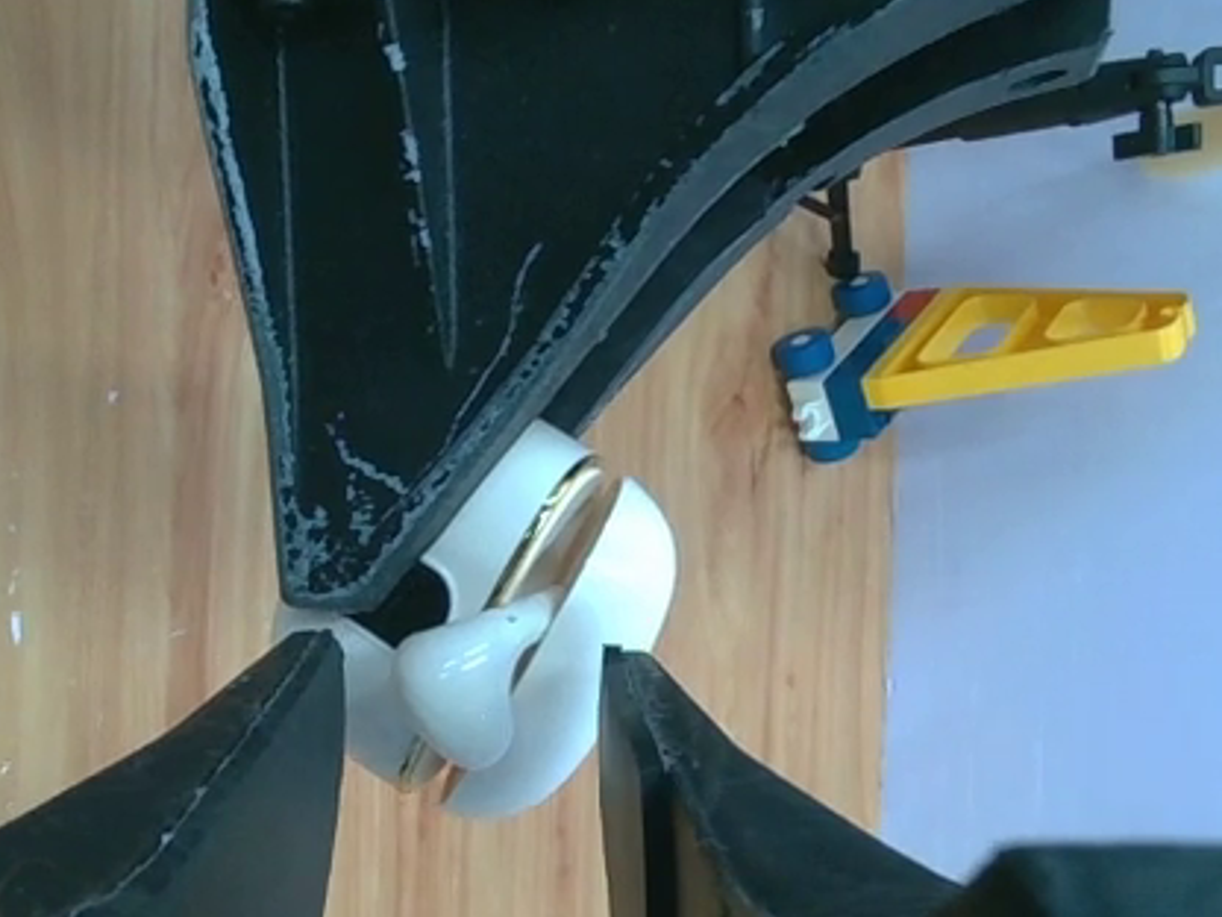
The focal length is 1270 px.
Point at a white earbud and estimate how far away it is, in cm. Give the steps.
Pixel: (453, 656)
Edges: (469, 619), (510, 742)
Size in the image = √((510 - 469)² + (742 - 619)²) = 130 px
True size ≈ 1.5 cm
Depth = focal length × true size / size in the image = 1270 × 1.5 / 130 = 14.7 cm
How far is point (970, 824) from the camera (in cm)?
65.9
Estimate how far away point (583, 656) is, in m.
0.151
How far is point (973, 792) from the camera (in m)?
0.659
